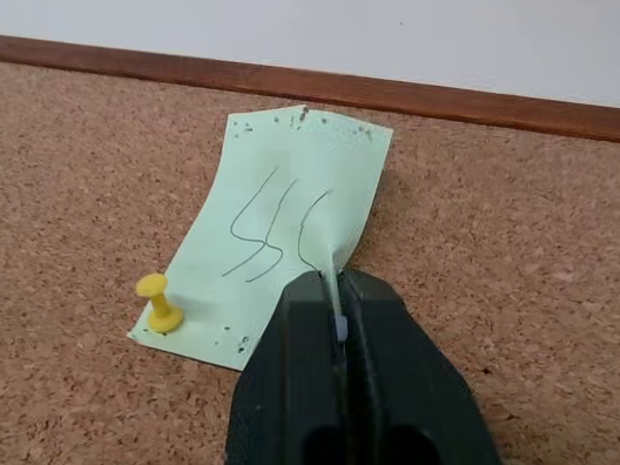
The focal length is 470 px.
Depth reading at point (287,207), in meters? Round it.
0.12
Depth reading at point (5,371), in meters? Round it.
0.09
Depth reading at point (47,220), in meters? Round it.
0.13
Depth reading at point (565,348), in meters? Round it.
0.10
